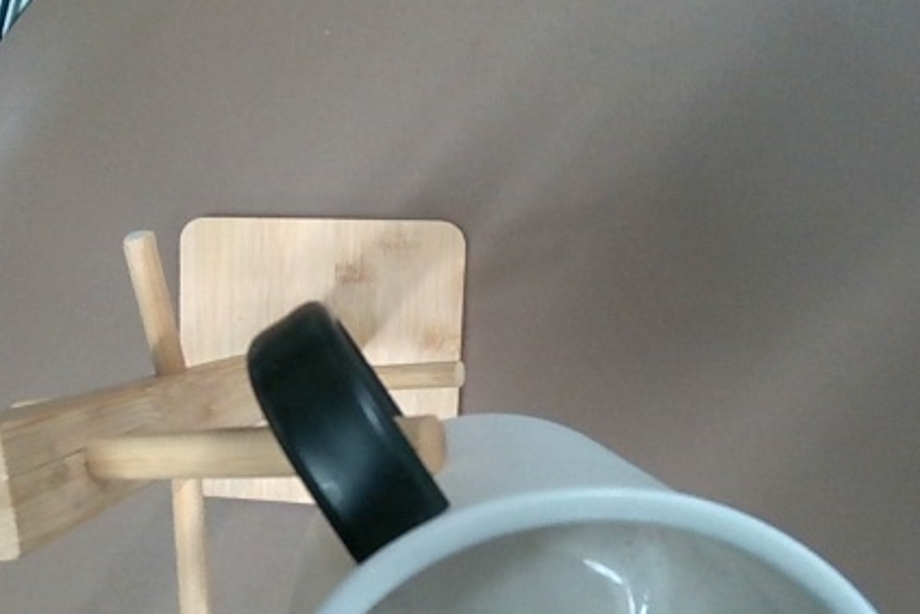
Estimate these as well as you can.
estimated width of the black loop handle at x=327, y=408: 0.7 inches.
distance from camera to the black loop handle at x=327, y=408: 4.6 inches.
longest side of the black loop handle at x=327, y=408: 1.4 inches.
